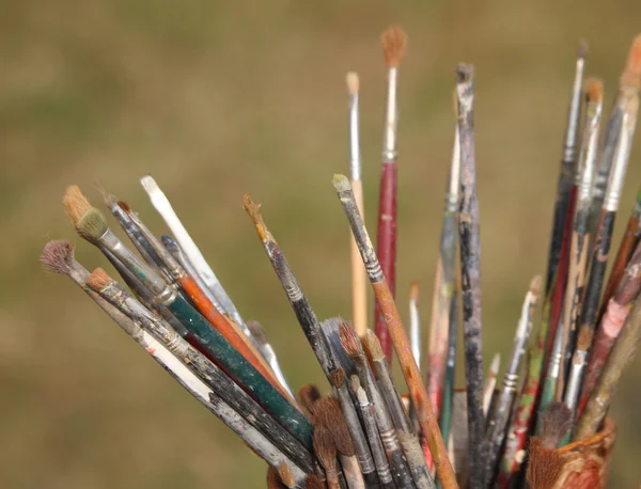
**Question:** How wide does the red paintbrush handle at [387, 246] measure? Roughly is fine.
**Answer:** about 1 centimeter

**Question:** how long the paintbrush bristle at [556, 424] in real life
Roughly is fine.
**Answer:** about 2 centimeters

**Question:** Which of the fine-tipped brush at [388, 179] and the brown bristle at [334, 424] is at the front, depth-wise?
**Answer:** the brown bristle

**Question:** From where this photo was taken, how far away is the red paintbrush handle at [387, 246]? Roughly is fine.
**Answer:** about 53 centimeters

